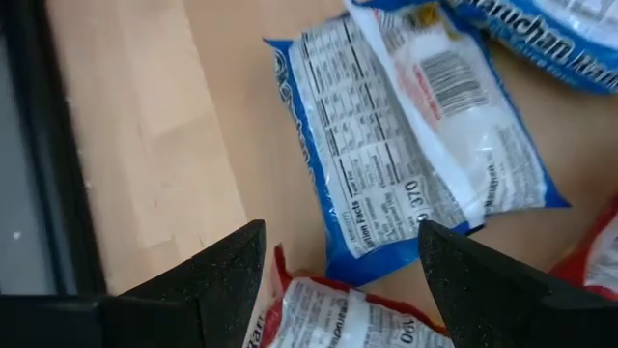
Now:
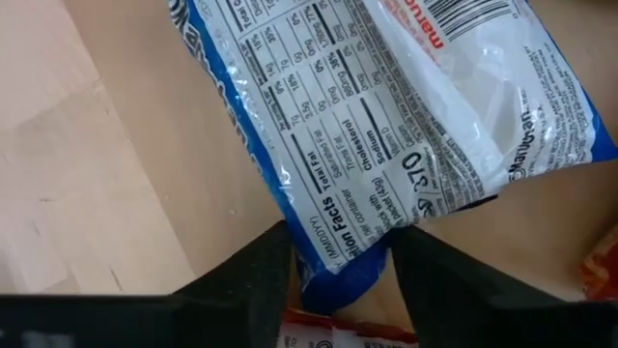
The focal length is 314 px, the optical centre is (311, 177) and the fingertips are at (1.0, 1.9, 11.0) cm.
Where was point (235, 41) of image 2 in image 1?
[314, 98]
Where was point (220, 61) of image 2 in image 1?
[302, 108]
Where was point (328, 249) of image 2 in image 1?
[351, 235]
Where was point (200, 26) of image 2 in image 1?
[293, 85]
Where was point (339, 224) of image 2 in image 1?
[360, 219]
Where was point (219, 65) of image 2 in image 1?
[301, 110]
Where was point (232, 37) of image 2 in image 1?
[312, 95]
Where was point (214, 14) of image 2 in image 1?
[304, 80]
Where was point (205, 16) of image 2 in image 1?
[298, 81]
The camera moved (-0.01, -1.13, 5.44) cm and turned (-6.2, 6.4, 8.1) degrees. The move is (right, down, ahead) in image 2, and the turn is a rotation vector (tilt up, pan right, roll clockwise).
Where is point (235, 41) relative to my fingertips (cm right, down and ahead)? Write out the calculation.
Same point in image 1: (314, 98)
Lens distortion: small
Without the rotation = (314, 98) rotated by (6.2, -6.4, -8.1) degrees = (264, 63)
Shift in x = 264 − 235 = 29 px
Pixels from centre = 264 − 311 = -47 px
Depth = (focal length × move right − pixels from centre × move ahead) ÷ shift = (314 × (-0.01) − (-47) × 5.44) ÷ 29 = (-3.14 − (-255.68)) ÷ 29 = 252.54 ÷ 29 = 8.7 cm
Right of the camera = (x − centre x) × depth ÷ focal length = (235 − 311) × 8.7 ÷ 314 = -2.1 cm
Down from the camera = (y − centre y) × depth ÷ focal length = (41 − 177) × 8.7 ÷ 314 = -3.8 cm
From the fingertips = (right, down, depth) − fingertips = (-2.1, -3.8, 8.7) − (1.0, 1.9, 11.0) = (-3.1, -5.7, -2.3) cm
Between the fingers? no
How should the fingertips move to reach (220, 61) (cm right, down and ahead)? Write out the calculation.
Same point in image 1: (302, 108)
Lens distortion: small
Without the rotation = (302, 108) rotated by (6.2, -6.4, -8.1) degrees = (253, 75)
Shift in x = 253 − 220 = 33 px
Pixels from centre = 253 − 311 = -58 px
Depth = (focal length × move right − pixels from centre × move ahead) ÷ shift = (314 × (-0.01) − (-58) × 5.44) ÷ 33 = (-3.14 − (-315.52)) ÷ 33 = 312.38 ÷ 33 = 9.5 cm
Right of the camera = (x − centre x) × depth ÷ focal length = (220 − 311) × 9.5 ÷ 314 = -2.8 cm
Down from the camera = (y − centre y) × depth ÷ focal length = (61 − 177) × 9.5 ÷ 314 = -3.5 cm
From the fingertips = (right, down, depth) − fingertips = (-2.8, -3.5, 9.5) − (1.0, 1.9, 11.0) = (-3.8, -5.4, -1.5) cm
Between the fingers? no
